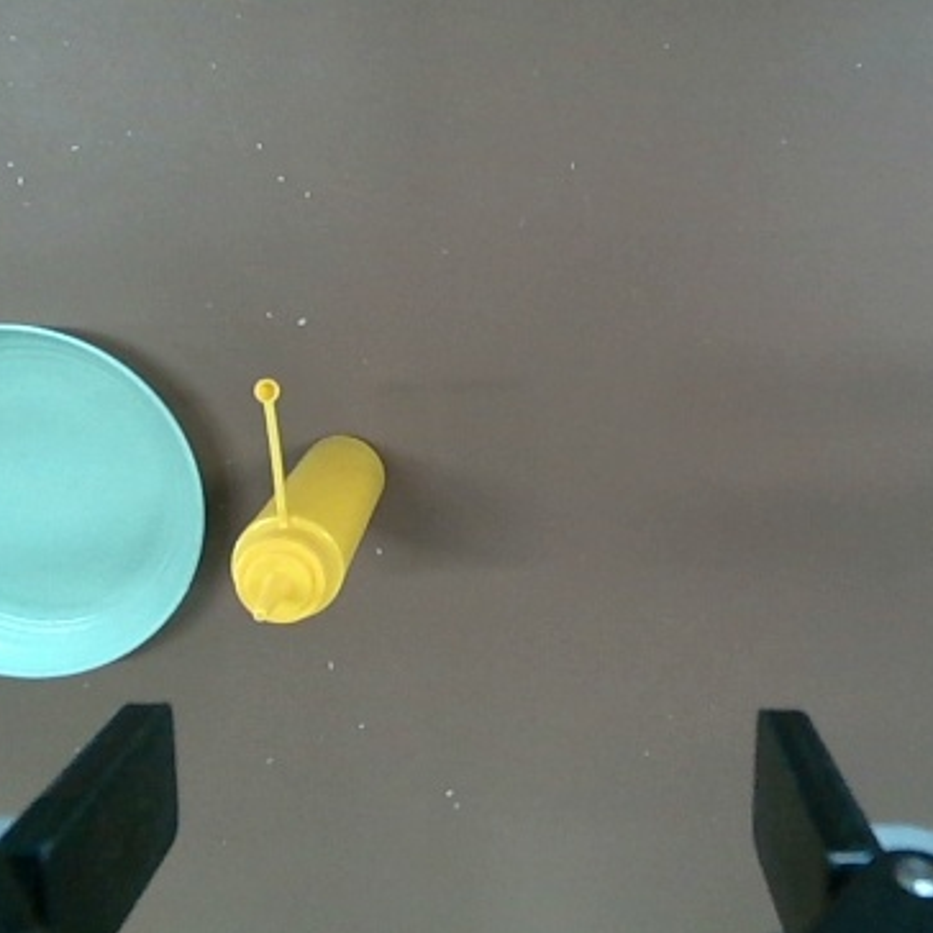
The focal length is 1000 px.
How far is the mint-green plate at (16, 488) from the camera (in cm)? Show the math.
Physical span ≈ 19.6 cm
Edges: (17, 326), (17, 675)
Span in the image = 675 - 326 = 349 px
Depth = focal length × physical span / span in the image = 1000 × 19.6 / 349 = 56.2 cm
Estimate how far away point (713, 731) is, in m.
0.591
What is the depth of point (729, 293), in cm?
54.3
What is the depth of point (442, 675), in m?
0.580
